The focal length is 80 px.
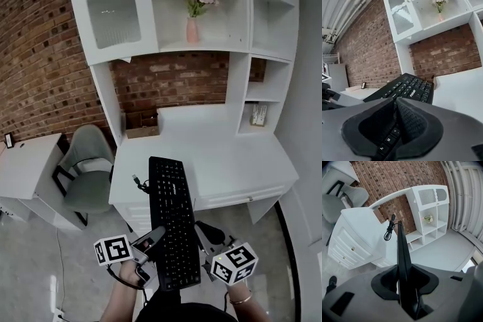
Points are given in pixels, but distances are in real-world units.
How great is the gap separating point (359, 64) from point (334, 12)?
176.2 centimetres

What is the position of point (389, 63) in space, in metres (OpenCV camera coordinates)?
(-0.200, -0.264, 1.235)

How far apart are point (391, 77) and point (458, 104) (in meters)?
1.000

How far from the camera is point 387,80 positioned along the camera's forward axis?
135.2 centimetres

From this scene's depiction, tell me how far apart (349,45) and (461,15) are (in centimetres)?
253.6

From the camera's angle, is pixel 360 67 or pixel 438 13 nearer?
pixel 438 13

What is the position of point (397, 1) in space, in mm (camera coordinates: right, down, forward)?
(-31, -789, 565)

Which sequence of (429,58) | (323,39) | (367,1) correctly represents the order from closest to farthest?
(429,58) → (367,1) → (323,39)

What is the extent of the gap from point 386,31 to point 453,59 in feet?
3.400

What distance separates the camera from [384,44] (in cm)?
119.5

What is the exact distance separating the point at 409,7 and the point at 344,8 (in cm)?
163.9

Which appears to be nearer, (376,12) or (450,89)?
(450,89)

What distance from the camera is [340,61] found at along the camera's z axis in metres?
2.414

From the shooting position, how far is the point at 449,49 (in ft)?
2.505

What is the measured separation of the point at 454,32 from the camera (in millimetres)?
677

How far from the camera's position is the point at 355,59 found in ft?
5.823

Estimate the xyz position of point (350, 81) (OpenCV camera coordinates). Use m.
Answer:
(-1.548, 0.100, 2.195)

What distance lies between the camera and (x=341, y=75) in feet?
6.679

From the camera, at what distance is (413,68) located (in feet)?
3.173

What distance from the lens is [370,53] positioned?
141.8 cm

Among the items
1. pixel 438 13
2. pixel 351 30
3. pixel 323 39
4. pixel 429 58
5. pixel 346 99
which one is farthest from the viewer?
pixel 323 39

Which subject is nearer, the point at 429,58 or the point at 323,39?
the point at 429,58

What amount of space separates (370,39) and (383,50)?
42.1cm
